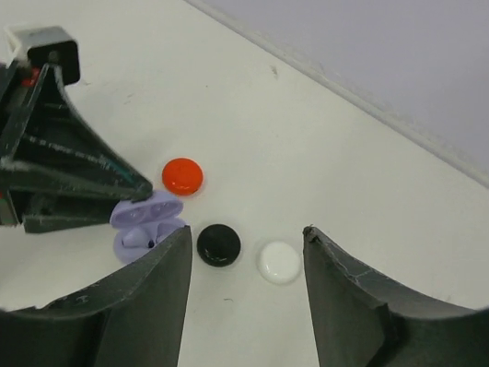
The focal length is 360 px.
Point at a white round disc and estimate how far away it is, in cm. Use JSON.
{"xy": [280, 261], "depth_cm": 39.7}
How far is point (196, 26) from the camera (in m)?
0.604
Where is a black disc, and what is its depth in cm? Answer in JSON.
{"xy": [218, 242], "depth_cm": 39.3}
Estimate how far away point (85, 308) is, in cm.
6.8
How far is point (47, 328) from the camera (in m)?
0.044
